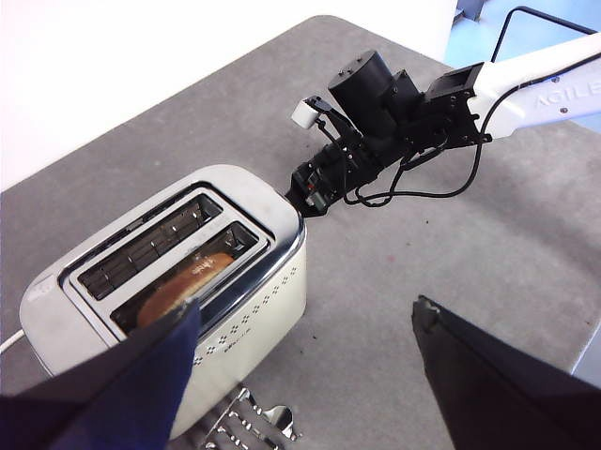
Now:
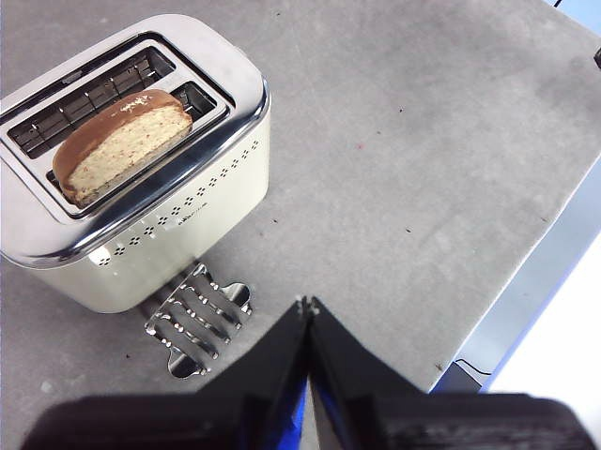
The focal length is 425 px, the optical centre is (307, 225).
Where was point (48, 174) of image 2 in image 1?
[111, 315]
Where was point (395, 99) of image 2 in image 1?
[421, 212]
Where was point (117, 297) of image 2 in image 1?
hidden
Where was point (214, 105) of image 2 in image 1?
[256, 240]
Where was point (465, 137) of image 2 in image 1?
[493, 243]
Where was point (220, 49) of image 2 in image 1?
[260, 190]
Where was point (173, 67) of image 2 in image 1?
[220, 210]
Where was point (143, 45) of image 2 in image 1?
[195, 193]
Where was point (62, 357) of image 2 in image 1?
out of view
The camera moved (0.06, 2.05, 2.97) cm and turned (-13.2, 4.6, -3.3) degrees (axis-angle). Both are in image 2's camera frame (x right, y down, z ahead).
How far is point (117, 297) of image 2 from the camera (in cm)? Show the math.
Match in image 1: hidden, so can't triangulate
Depth ≈ 40.6 cm
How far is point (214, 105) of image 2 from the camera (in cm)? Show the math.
Match in image 1: (256, 240)
Lens distortion: small
Without the rotation = (256, 240) rotated by (13.2, -4.6, 3.3) degrees = (222, 136)
Parallax in y = 136 - 105 = 31 px
Pixels from centre = 136 - 225 = -89 px
Depth = (focal length × move down - pixels from centre × move ahead) / parallax = (425 × 2.05 - (-89) × 2.97) / 31 = (871.25 - (-264.33)) / 31 = 1135.58 / 31 = 36.6 cm
